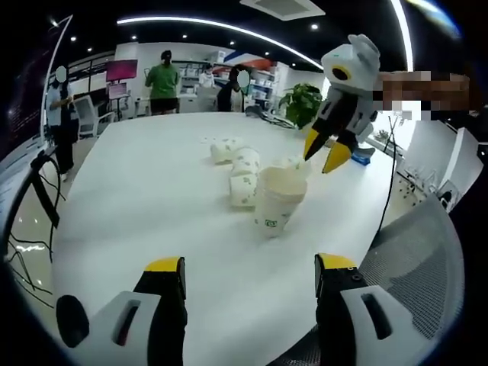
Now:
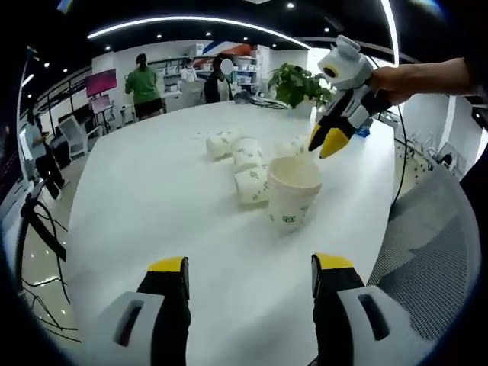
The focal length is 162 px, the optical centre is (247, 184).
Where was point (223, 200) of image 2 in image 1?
[216, 200]
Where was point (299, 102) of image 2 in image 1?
[306, 123]
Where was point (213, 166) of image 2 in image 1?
[213, 170]
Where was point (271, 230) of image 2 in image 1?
[255, 234]
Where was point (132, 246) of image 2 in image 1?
[124, 225]
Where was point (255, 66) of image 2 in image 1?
[271, 83]
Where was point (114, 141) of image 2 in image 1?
[124, 130]
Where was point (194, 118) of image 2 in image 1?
[203, 123]
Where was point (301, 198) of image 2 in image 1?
[284, 205]
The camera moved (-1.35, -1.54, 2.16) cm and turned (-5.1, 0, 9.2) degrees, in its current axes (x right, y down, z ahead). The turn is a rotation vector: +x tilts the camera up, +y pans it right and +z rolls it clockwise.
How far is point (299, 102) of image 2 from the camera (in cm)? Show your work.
In image 1: (306, 123)
Lens distortion: too large to triangulate
Estimated depth ≈ 76.9 cm
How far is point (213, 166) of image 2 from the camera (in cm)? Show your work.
In image 1: (213, 170)
Lens distortion: small
With the camera's turn undone = (213, 170) rotated by (5.1, 0, -9.2) degrees = (210, 161)
Disparity in y = 161 - 166 = -5 px, too small to triangulate
Estimated depth ≈ 37.9 cm
